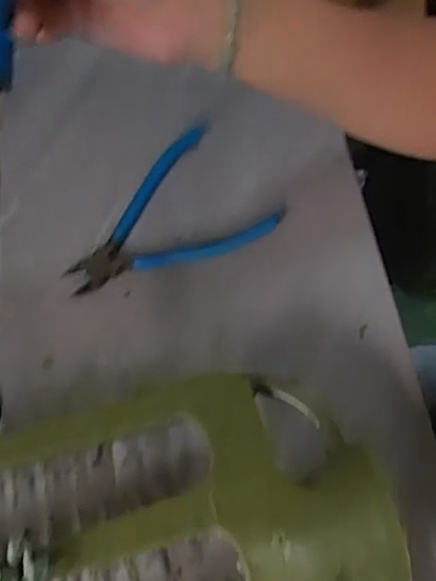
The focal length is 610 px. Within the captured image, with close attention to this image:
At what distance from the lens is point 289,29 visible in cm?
34.5

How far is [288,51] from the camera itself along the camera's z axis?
0.353 metres

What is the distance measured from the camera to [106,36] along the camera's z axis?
34.8 centimetres

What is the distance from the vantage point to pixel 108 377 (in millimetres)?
427

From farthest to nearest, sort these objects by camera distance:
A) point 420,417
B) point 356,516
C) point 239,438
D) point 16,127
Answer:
point 16,127, point 420,417, point 239,438, point 356,516

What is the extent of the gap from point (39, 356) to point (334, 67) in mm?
267

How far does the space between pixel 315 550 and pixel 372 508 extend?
1.42 inches

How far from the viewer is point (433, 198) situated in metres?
0.791

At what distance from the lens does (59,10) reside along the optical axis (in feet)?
1.182

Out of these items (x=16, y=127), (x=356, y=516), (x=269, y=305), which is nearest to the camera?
(x=356, y=516)

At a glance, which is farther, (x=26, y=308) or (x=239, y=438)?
(x=26, y=308)

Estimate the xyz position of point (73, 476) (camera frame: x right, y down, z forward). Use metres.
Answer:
(-0.089, 0.117, 0.392)

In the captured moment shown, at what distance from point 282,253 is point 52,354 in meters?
0.172

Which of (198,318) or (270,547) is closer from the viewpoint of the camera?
(270,547)

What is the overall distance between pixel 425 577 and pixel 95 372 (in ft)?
0.813

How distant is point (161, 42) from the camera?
34.7 cm

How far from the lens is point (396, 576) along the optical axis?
30.0cm

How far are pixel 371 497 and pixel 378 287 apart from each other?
0.156 m

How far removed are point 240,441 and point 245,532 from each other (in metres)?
0.048

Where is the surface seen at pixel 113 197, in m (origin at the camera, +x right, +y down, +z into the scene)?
(-0.086, -0.076, 0.531)

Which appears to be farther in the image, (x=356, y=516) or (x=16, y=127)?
(x=16, y=127)

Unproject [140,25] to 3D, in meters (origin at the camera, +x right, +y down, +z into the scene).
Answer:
(-0.039, -0.138, 0.336)

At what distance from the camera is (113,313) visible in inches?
17.09
